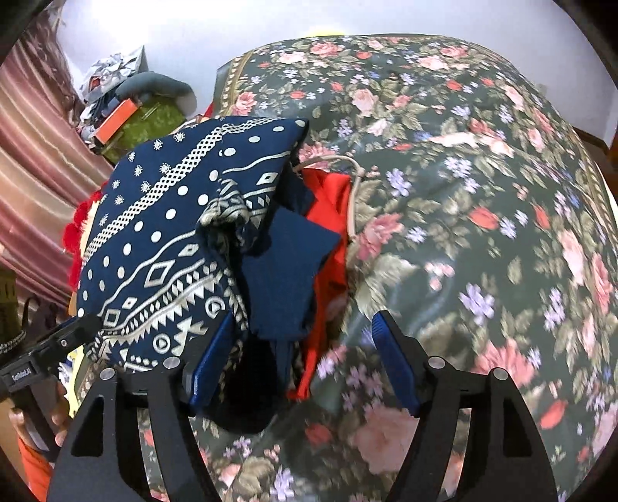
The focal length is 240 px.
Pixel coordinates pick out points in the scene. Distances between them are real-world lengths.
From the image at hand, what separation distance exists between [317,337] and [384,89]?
1.066 feet

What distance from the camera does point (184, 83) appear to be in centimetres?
107.3

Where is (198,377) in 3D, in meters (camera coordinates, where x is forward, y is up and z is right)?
(0.064, -0.039, -0.033)

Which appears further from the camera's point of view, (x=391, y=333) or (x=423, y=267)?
(x=423, y=267)

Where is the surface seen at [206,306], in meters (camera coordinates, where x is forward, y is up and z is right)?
(0.116, -0.027, -0.050)

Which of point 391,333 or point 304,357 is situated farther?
point 304,357

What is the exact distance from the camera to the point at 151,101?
100.8 centimetres

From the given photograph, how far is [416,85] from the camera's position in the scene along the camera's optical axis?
0.739ft

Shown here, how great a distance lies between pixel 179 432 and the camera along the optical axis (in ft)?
0.136

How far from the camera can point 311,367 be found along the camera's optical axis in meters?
0.122

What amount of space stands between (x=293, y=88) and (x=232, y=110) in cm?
10.1

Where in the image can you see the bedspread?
(483, 193)

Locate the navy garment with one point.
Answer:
[162,247]

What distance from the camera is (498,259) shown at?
93 millimetres

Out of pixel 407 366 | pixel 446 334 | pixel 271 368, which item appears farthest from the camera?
pixel 271 368

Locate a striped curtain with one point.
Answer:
[35, 155]

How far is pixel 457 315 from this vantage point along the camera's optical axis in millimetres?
94

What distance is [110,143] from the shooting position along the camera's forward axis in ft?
3.168

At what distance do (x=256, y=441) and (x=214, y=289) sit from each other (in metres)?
0.096

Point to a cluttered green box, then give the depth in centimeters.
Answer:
(147,124), 102.9 centimeters

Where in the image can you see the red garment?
[328,209]

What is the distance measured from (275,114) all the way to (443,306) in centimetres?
33.9
